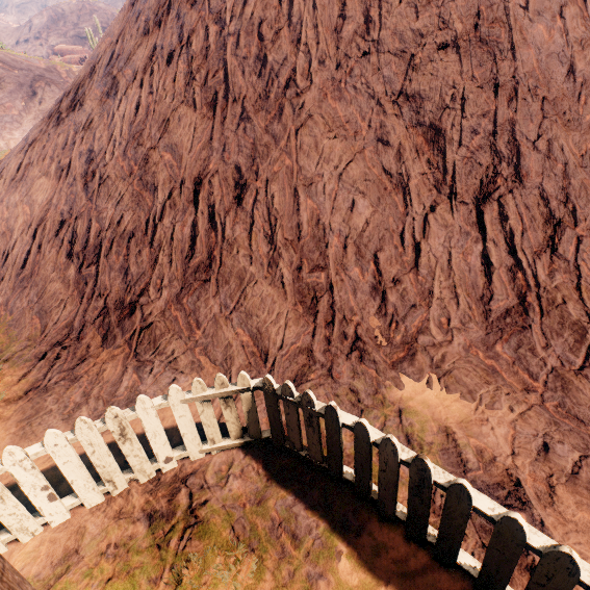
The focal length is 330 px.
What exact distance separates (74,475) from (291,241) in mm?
3595

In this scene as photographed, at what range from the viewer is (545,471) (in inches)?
120

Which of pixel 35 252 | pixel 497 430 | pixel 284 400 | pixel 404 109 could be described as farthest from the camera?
pixel 35 252

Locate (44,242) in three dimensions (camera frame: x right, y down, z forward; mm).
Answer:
(-5225, -1089, 6845)

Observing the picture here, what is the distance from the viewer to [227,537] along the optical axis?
2847 millimetres

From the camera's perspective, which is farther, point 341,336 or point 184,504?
point 341,336

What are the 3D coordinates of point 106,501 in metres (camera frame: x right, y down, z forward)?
(-1.83, 2.00, 3.23)

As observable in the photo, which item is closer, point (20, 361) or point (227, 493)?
point (227, 493)

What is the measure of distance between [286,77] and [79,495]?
599 centimetres

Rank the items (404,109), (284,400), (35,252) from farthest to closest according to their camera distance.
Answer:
1. (35,252)
2. (404,109)
3. (284,400)

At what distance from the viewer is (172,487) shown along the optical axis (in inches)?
129

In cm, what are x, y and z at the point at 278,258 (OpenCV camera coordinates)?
(-25, -54, 486)

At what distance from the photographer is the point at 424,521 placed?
251 cm

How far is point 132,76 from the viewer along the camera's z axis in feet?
23.9

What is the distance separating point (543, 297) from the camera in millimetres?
4092

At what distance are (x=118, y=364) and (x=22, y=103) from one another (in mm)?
28447

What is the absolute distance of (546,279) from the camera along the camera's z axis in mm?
4141

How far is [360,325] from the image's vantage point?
444 cm

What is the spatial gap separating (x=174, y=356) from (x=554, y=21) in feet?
22.5

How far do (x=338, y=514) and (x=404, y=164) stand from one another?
431cm

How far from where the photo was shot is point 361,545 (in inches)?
106

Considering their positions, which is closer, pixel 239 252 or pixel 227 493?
pixel 227 493

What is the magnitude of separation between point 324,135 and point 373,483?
4.49 meters
